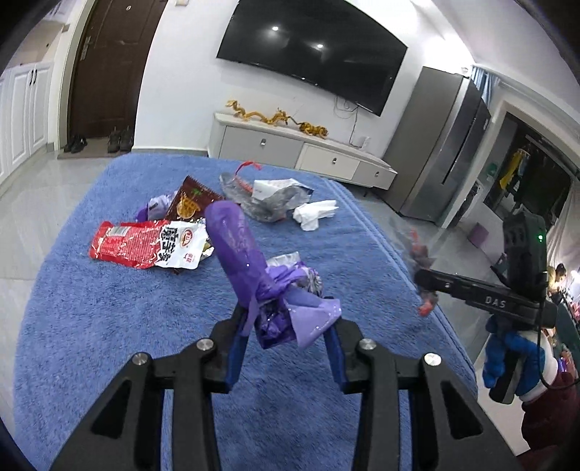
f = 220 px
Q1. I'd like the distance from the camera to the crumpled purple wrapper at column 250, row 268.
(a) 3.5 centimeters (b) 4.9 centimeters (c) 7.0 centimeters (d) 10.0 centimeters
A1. (d) 10.0 centimeters

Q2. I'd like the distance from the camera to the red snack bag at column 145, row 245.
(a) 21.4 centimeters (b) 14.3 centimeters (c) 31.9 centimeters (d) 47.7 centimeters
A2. (a) 21.4 centimeters

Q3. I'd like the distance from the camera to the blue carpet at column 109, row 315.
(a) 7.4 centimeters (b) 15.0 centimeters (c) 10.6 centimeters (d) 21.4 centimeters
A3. (b) 15.0 centimeters

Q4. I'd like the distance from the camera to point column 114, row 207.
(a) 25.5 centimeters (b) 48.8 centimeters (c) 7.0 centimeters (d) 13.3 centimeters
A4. (a) 25.5 centimeters

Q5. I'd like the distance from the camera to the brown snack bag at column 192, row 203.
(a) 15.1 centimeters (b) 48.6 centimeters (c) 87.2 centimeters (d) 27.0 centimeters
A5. (d) 27.0 centimeters

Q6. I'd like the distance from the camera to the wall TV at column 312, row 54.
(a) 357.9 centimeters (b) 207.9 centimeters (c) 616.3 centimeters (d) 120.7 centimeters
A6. (d) 120.7 centimeters

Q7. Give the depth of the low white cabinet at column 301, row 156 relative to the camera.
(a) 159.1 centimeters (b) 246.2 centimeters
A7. (a) 159.1 centimeters

